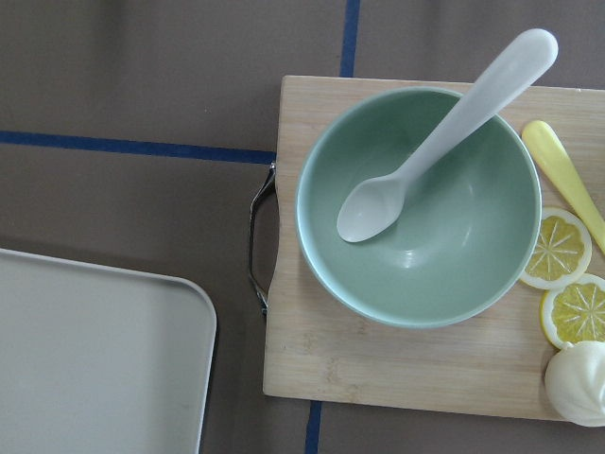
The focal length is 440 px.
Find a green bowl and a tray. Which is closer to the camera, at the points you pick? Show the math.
Green bowl: pixel (458, 246), depth ≈ 28.0 cm
Tray: pixel (106, 347), depth ≈ 35.1 cm
Comparison: 28.0 < 35.1
Closer to the camera: green bowl
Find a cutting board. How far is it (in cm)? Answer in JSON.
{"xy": [482, 364], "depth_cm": 31.9}
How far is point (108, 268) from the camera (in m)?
0.34
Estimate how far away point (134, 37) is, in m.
0.34
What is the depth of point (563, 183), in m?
0.31
